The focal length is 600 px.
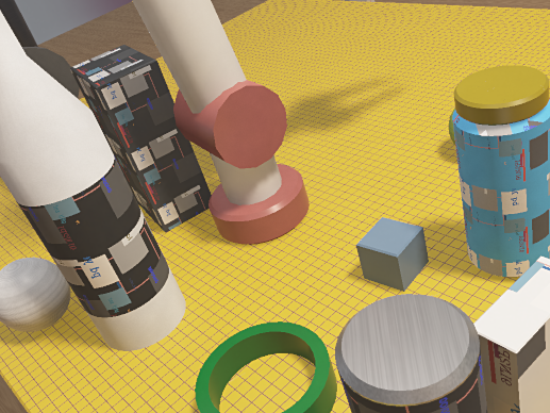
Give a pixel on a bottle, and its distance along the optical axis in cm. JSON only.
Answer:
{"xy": [62, 172], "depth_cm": 41.1}

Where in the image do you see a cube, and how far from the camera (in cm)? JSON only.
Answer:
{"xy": [393, 253], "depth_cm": 45.0}

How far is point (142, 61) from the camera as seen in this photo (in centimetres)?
57.4

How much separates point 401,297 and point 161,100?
36.5cm

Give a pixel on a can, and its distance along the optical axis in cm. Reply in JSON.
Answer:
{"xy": [418, 396], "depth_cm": 24.7}

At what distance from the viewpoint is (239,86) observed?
505mm

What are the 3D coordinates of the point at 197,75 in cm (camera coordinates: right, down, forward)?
(-6.3, -10.6, 49.5)

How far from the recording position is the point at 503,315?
0.312 m

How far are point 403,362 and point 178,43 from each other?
0.321 m

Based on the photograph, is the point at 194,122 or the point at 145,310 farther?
the point at 194,122

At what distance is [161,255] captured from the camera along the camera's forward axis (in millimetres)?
498

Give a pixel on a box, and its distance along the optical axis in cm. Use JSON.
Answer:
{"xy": [534, 349], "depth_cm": 30.3}

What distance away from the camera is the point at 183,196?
2.069 feet

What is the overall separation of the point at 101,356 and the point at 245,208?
7.12 inches

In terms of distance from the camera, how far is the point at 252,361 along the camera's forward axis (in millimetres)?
453

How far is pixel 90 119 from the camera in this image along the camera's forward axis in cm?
42.6

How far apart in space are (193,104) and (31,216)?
0.536 ft

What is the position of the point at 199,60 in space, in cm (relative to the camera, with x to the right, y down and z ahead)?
(-6.0, -11.7, 48.8)

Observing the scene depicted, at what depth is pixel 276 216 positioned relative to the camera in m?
0.557
